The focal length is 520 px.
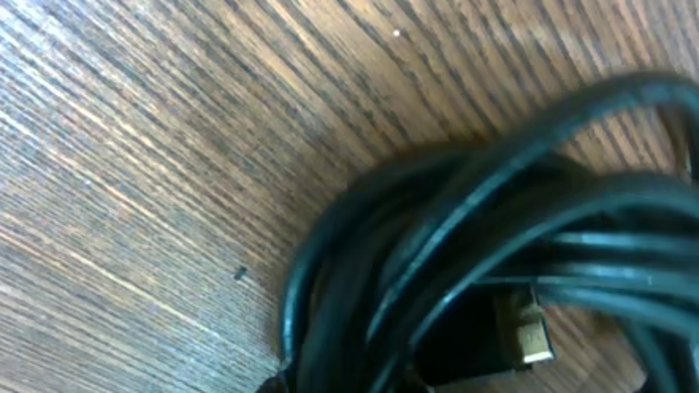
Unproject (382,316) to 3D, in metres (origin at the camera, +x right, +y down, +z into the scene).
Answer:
(0.005, 0.019, 0.082)

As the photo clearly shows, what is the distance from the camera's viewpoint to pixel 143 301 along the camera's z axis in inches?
3.79

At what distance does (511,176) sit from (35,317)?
0.289 feet

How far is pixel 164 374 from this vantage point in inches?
4.18

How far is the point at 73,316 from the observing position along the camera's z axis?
0.311ft

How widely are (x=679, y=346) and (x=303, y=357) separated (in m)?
0.07

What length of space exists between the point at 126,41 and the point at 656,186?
0.08 metres

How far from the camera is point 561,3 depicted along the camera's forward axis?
8.4 cm

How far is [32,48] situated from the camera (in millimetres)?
72

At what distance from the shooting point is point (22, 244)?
0.09m

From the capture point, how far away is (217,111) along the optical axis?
8.1cm

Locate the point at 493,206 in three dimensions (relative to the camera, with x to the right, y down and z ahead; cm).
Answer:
(2.3, 0.2, 8.2)

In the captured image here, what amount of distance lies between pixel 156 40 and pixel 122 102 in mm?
11

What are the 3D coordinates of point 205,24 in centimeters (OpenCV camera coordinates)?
(-2.1, -2.5, 7.5)

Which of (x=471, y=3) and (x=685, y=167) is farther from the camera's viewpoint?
(x=685, y=167)

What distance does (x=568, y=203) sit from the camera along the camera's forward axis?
79 mm

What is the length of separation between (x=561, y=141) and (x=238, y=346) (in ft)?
0.24

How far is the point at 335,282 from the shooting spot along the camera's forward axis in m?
0.09

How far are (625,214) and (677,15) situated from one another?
0.04 metres
